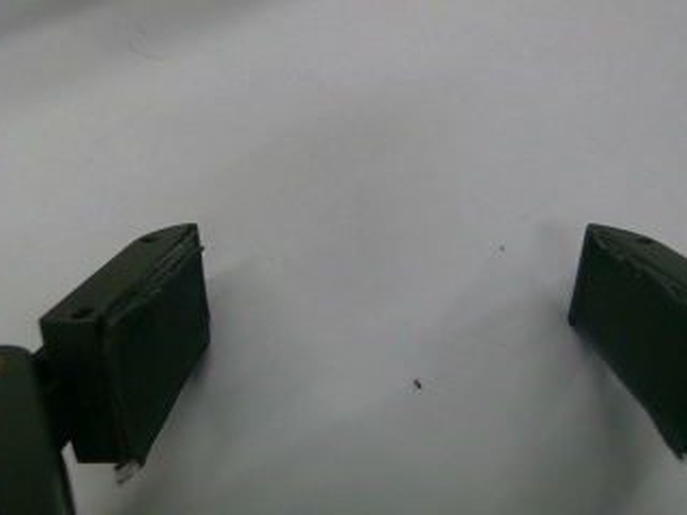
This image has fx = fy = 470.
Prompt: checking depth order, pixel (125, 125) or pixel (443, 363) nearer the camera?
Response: Pixel (443, 363).

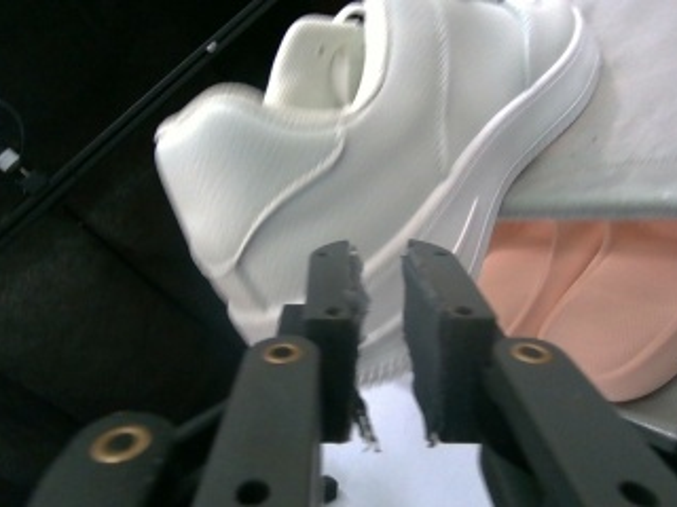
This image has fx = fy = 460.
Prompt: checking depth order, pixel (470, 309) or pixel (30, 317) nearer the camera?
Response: Pixel (470, 309).

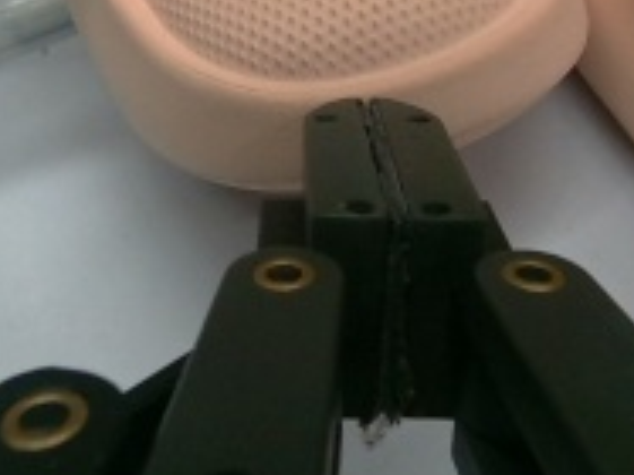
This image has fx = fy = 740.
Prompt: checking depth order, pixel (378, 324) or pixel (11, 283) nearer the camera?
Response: Pixel (378, 324).

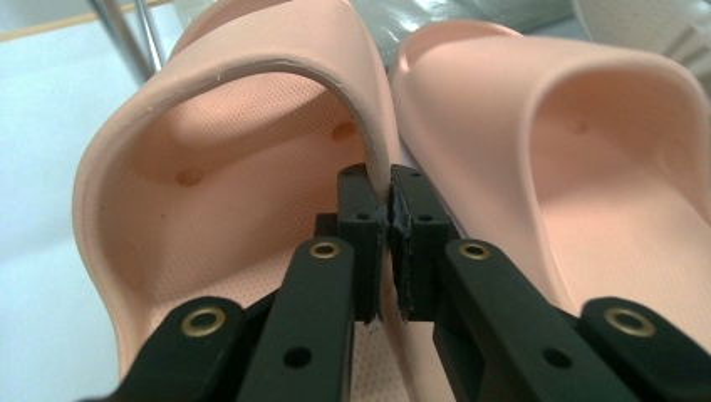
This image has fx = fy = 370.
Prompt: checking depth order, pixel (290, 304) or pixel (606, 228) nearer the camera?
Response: Pixel (290, 304).

